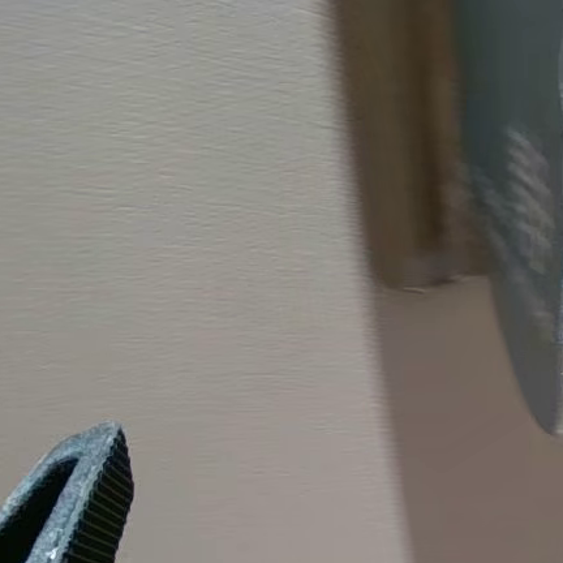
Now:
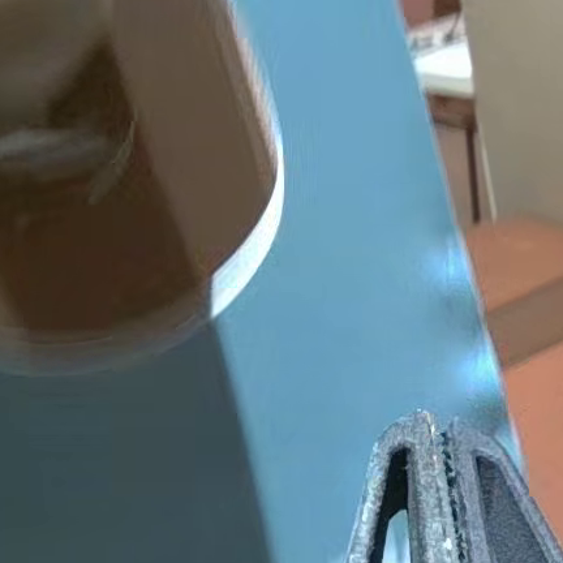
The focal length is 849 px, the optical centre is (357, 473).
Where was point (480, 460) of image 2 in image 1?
on the gripper
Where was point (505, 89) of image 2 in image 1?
out of view
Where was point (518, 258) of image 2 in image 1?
out of view
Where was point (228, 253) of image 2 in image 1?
out of view
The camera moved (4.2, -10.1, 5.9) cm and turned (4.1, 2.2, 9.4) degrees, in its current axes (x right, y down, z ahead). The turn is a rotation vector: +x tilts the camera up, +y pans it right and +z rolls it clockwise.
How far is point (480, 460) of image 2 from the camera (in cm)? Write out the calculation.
Match in image 1: it moves with the camera, so can't triangulate
Depth by eye ≈ 11.5 cm
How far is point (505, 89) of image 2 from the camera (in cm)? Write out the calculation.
Match in image 1: out of view, so can't triangulate
Depth by eye ≈ 96.5 cm
